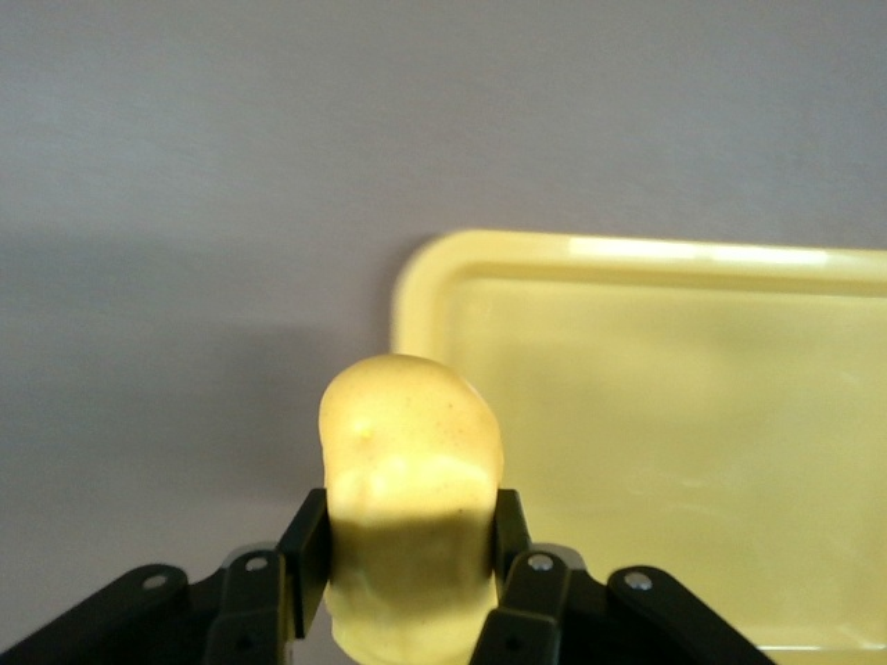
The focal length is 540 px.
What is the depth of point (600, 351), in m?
0.281
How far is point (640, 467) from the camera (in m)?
0.294
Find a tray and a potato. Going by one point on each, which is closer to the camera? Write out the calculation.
Tray: at (685, 391), depth ≈ 28.8 cm
Potato: at (410, 442), depth ≈ 13.2 cm
Compare the depths: 13.2 < 28.8
Closer to the camera: potato
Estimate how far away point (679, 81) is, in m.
0.260
